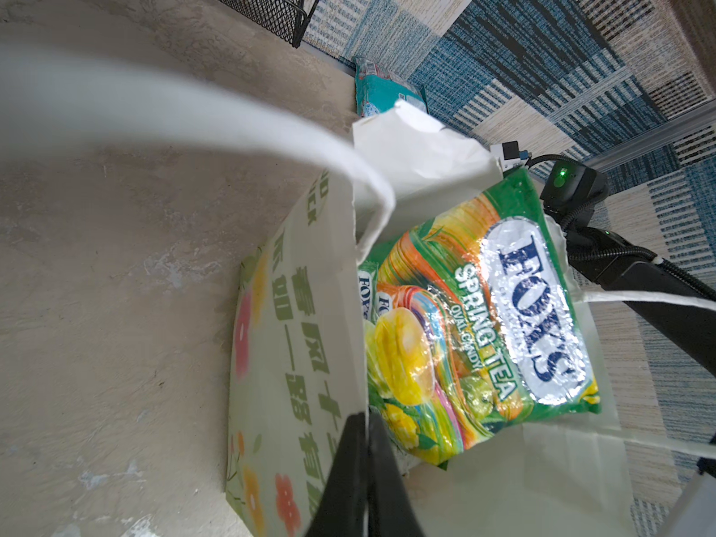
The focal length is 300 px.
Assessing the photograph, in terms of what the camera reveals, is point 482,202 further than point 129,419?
No

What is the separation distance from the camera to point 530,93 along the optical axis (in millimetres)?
581

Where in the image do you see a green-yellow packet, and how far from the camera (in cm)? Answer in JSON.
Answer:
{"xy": [486, 315], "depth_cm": 15.9}

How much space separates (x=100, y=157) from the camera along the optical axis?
0.954 ft

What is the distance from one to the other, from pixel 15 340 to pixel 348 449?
30.3cm

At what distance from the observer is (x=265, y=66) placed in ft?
1.344

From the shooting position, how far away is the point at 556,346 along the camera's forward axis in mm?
156

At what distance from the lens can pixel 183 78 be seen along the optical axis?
34.9 cm

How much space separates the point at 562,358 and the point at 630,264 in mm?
284

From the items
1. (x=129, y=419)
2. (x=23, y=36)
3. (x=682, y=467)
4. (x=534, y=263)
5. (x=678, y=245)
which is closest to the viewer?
(x=534, y=263)

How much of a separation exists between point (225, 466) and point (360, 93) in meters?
0.494

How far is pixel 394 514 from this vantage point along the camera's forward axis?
6.1cm

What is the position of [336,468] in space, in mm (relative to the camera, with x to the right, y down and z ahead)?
(-5, 45, 73)

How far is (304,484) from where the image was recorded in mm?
135

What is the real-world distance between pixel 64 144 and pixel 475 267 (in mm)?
366

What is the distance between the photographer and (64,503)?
0.763 ft

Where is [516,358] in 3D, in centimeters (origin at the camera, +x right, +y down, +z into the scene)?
(8.4, 4.5, 15.8)

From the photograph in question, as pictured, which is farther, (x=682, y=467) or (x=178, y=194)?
(x=682, y=467)
